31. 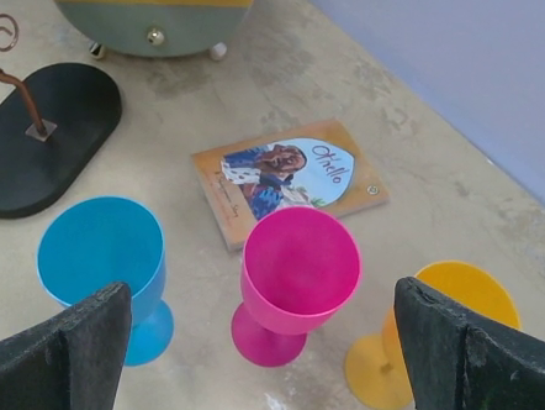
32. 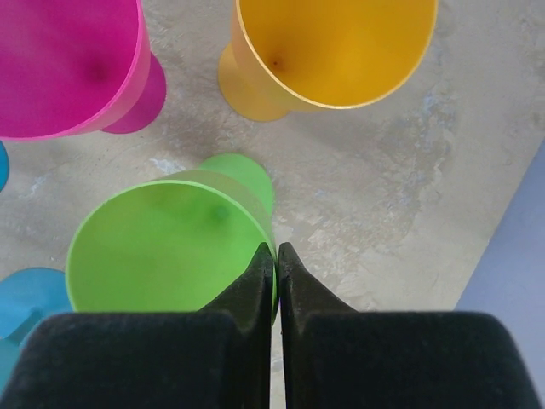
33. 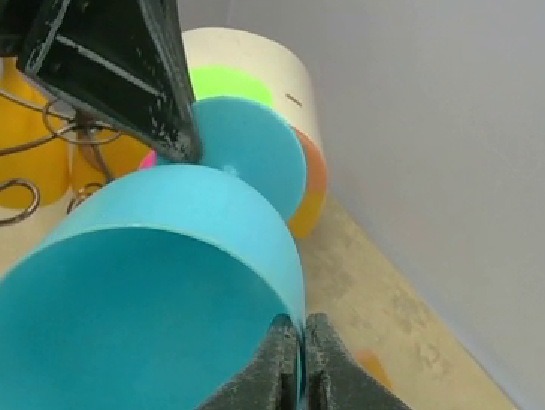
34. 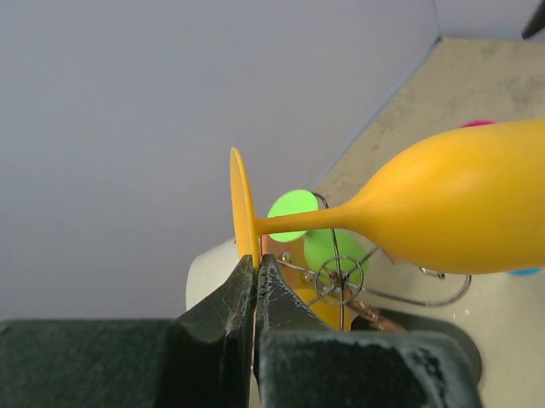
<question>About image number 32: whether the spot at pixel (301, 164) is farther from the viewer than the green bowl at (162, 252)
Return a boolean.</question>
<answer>True</answer>
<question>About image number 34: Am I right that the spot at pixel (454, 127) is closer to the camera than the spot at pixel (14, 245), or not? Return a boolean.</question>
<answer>False</answer>
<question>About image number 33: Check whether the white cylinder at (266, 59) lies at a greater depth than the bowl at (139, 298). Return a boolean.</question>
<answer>True</answer>
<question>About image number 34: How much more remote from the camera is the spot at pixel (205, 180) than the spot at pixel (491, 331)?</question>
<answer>229 mm.</answer>
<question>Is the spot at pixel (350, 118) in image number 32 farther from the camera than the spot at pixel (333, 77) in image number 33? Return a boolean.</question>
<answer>False</answer>
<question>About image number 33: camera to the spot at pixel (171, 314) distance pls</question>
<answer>169 mm.</answer>
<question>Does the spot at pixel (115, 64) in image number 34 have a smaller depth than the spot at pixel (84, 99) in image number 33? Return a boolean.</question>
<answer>False</answer>
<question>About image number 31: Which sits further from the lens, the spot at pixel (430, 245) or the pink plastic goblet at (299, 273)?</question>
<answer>The spot at pixel (430, 245).</answer>
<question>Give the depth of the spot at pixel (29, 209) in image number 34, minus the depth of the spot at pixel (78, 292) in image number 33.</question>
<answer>434 mm.</answer>
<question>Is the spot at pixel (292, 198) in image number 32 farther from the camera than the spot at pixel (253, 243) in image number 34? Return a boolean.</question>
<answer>True</answer>
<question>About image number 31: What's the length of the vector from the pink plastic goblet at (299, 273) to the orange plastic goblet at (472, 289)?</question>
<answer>133 mm.</answer>
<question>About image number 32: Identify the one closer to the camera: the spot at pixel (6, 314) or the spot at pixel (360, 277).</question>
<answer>The spot at pixel (6, 314).</answer>
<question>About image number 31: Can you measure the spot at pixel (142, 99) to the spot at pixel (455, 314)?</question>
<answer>555 mm.</answer>
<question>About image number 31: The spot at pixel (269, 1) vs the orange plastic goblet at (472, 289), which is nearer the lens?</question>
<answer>The orange plastic goblet at (472, 289).</answer>
